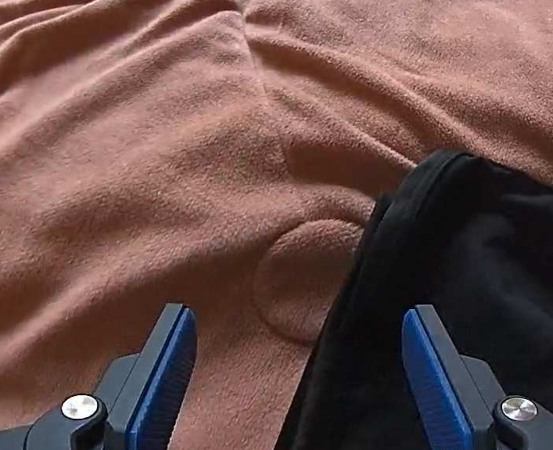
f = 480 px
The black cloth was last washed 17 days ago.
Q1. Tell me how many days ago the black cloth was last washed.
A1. The black cloth was last washed 17 days ago.

Q2. How much more depth does the spot at pixel (44,229) have than the spot at pixel (118,414) (centimetres)? A rough figure will do. Answer in JSON.
A2. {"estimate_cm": 12}

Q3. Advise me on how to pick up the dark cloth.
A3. Pinch the folded edge gently between the fingers and lift slowly so that the fabric underneath isn't grabbed too.

Q4. please estimate depth for the spot at pixel (267,220)
I need it in centimetres. A rough figure will do. Answer in JSON.
A4. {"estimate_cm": 19}

Q5. Depth order question: does the spot at pixel (62,282) come after the brown blanket @ (56,116) going away from the camera? Answer in JSON.
A5. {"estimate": false}

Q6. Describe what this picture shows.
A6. A gripper with two blue-padded fingers is held over a folded black cloth lying on a rumpled, soft brownish-pink fabric.

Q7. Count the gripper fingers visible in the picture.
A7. Two gripper fingers

